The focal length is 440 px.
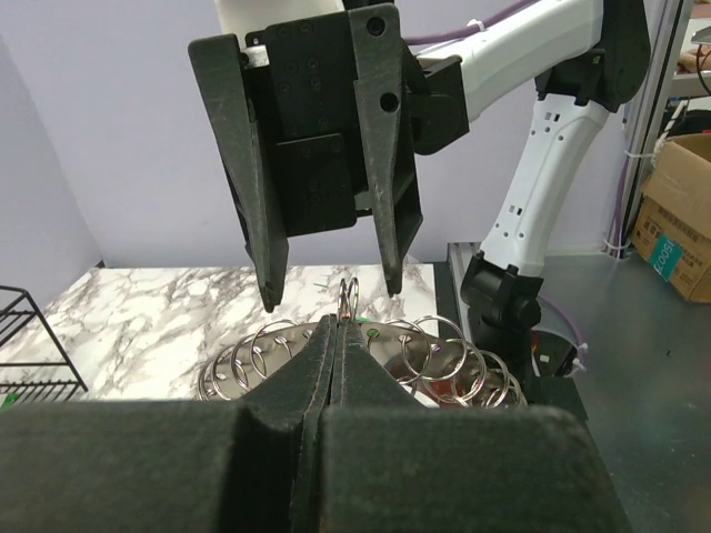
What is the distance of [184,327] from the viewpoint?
27.92 inches

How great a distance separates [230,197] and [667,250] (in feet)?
2.508

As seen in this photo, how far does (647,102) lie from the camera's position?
658 millimetres

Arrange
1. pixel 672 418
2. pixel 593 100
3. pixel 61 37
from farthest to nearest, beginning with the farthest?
pixel 61 37, pixel 672 418, pixel 593 100

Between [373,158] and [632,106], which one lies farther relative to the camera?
[632,106]

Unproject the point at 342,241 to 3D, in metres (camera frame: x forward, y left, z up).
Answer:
(0.863, 0.031, 0.060)

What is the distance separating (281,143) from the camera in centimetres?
21.1

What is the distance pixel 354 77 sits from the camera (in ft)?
0.659

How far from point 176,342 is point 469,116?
1.814ft

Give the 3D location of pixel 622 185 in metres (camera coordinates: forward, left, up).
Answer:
(0.735, -0.451, 0.146)

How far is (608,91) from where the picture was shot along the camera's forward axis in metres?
0.415

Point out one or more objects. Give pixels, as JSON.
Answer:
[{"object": "fringe rings", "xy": [264, 347]}, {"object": "small ring", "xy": [351, 299]}]

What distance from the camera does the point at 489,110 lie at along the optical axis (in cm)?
72.3

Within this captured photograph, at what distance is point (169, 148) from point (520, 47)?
26.07 inches

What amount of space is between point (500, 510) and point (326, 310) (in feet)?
2.279

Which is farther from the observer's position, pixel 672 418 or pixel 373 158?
pixel 672 418

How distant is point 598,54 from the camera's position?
40.1cm

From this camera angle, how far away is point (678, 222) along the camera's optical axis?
65.8 centimetres
